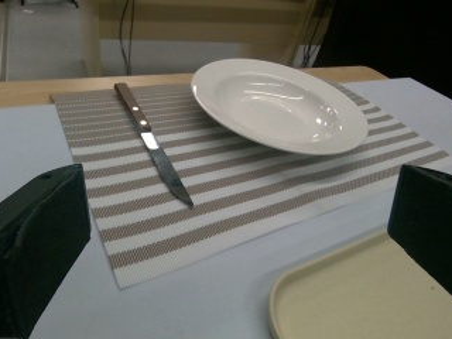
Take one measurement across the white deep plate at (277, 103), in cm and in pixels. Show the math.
True size ≈ 20.7 cm
Opposite edges: (193, 80), (365, 133)
Size in pixels = √((365 − 193)² + (133 − 80)²) = 180 px
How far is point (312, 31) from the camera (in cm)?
183.8
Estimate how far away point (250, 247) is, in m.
0.240
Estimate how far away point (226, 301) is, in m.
0.204
